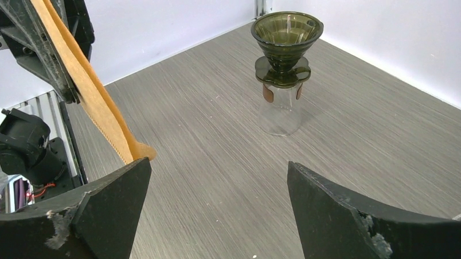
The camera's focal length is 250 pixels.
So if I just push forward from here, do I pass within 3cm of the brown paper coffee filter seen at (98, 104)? No.
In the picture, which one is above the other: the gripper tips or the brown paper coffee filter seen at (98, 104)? The brown paper coffee filter seen at (98, 104).
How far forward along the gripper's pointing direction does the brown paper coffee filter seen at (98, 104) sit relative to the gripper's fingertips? About 2.6cm.
